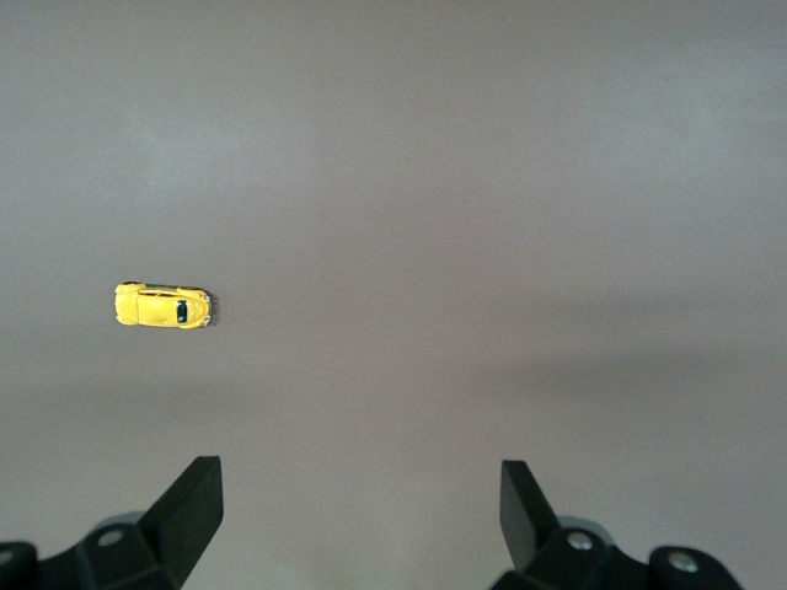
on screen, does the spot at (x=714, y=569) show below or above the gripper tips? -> below
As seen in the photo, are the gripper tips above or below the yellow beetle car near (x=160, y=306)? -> below
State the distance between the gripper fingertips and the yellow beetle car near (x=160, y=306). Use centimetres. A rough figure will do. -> 44
